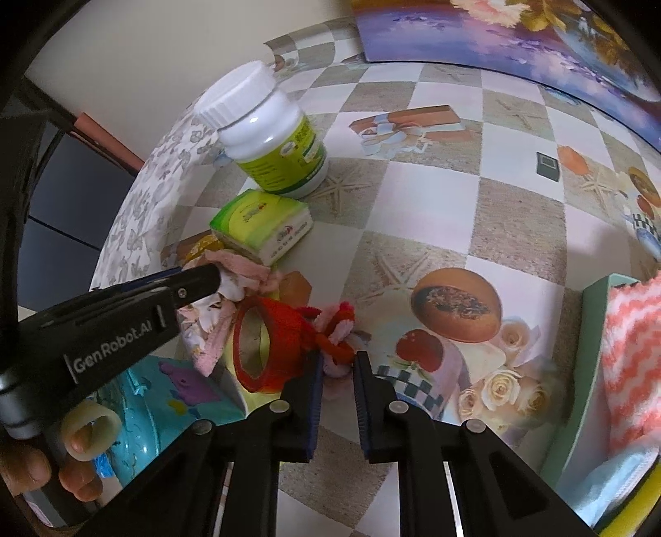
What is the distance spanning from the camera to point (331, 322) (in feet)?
0.40

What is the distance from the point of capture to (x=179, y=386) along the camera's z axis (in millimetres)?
127

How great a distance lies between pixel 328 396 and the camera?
13.8cm

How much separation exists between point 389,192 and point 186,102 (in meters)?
0.76

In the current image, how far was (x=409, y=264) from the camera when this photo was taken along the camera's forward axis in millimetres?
142

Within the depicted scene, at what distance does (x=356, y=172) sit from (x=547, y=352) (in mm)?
173

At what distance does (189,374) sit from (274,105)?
0.18m

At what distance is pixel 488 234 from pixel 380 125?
0.13 m

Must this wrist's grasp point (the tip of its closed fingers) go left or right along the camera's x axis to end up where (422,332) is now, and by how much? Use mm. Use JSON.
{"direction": "right", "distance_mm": 46}

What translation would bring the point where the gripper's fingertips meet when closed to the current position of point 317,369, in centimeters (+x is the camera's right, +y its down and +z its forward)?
(-0.8, -0.5, -3.0)

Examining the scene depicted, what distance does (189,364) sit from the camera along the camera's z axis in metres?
0.16

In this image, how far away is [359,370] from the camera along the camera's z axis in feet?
0.33

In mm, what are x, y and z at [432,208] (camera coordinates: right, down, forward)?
(61, -51, 145)

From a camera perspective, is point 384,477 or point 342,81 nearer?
point 384,477

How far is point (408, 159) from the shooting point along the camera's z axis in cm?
16.0

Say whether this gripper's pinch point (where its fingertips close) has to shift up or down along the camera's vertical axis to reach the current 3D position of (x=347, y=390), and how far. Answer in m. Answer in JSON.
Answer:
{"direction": "down", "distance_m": 0.020}

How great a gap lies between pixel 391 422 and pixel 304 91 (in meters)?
0.33

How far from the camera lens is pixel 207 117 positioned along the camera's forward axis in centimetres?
10.2

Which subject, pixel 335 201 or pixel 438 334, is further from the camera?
pixel 335 201

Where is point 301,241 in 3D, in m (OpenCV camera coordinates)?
(-0.023, -0.035, 0.173)

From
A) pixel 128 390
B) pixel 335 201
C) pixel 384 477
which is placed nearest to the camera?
pixel 128 390

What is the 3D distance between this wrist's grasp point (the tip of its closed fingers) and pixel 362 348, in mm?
17

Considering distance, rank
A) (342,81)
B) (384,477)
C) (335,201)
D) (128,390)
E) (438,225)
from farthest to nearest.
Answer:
1. (342,81)
2. (335,201)
3. (438,225)
4. (384,477)
5. (128,390)

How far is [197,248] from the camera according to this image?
19.2cm

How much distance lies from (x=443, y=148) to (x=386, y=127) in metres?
0.05

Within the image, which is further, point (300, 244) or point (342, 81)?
point (342, 81)

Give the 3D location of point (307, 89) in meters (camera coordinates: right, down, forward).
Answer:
(-0.034, -0.246, 0.236)
